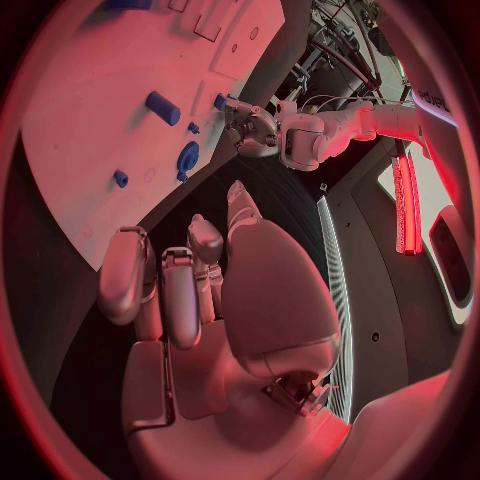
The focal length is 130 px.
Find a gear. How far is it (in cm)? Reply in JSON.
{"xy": [188, 156], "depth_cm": 24.5}
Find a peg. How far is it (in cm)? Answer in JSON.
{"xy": [162, 106], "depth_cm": 9.1}
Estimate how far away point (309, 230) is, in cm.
190.7
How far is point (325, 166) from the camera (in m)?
2.304
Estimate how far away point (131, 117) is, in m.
0.089
